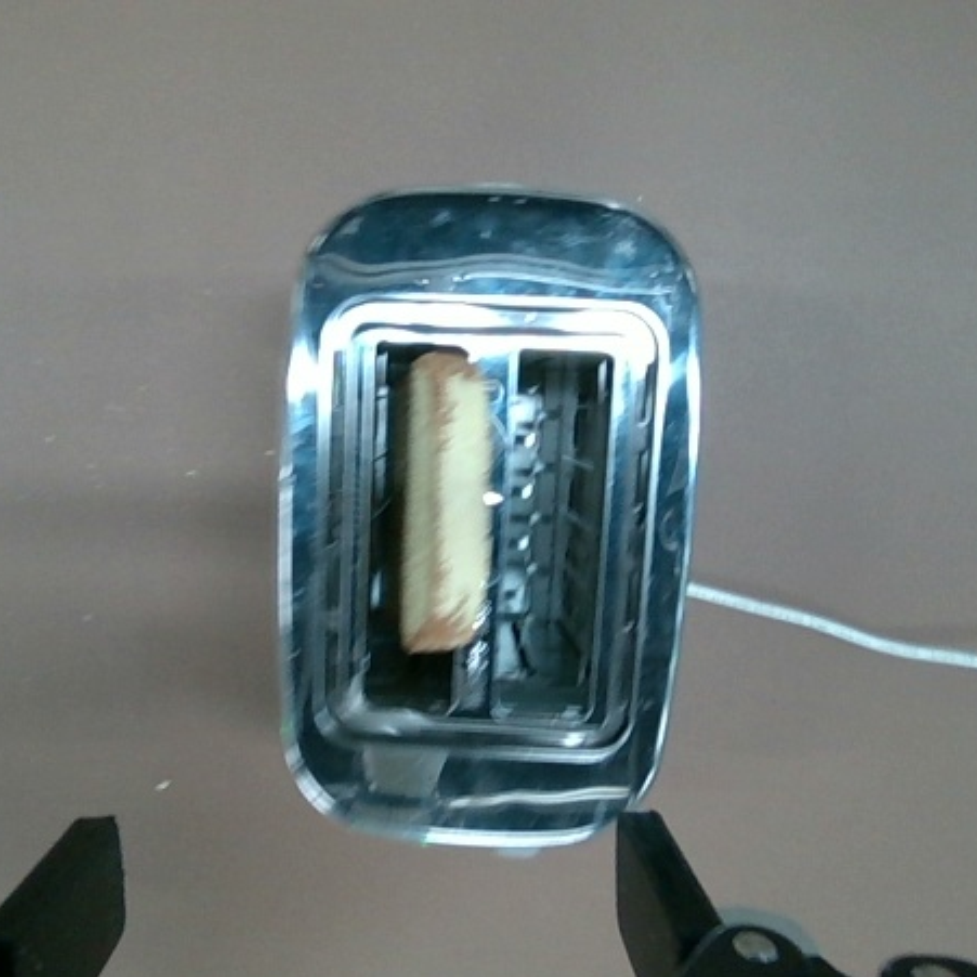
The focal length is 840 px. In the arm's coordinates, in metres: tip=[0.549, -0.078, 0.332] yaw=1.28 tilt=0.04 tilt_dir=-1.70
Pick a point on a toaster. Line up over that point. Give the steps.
Toaster: at (488, 562)
Going straight down, the gripper lands at: (408, 643)
Gap right in the picture ≈ 0.029 m
Gap up in the picture ≈ 0.029 m
Picture right, in the arm's axes = (cos(yaw), sin(yaw)) = (cos(1.28), sin(1.28)) = (0.287, 0.958)
Picture up, in the arm's axes = (-sin(yaw), cos(yaw)) = (-0.958, 0.287)
Move = gap right * picture right + gap up * picture up = 0.029 * (0.287, 0.958) + 0.029 * (-0.958, 0.287) = (-0.019, 0.036) m
Target = tip + move = (0.549, -0.078) + (-0.019, 0.036) = (0.530, -0.042) m
Length of the move = sqrt((-0.019)^2 + 0.036^2) = 0.041 m
Lined up already (within 0.02 m)? 0.041 >= 0.02, so no
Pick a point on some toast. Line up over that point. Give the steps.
Toast: at (443, 503)
Going straight down, the gripper lands at: (408, 643)
Gap right in the picture ≈ 0.013 m
Gap up in the picture ≈ 0.051 m
Picture right, in the arm's axes = (cos(yaw), sin(yaw)) = (cos(1.28), sin(1.28)) = (0.287, 0.958)
Picture up, in the arm's axes = (-sin(yaw), cos(yaw)) = (-0.958, 0.287)
Move = gap right * picture right + gap up * picture up = 0.013 * (0.287, 0.958) + 0.051 * (-0.958, 0.287) = (-0.045, 0.027) m
Target = tip + move = (0.549, -0.078) + (-0.045, 0.027) = (0.504, -0.051) m
Length of the move = sqrt((-0.045)^2 + 0.027^2) = 0.052 m
Lined up already (within 0.02 m)? 0.052 >= 0.02, so no
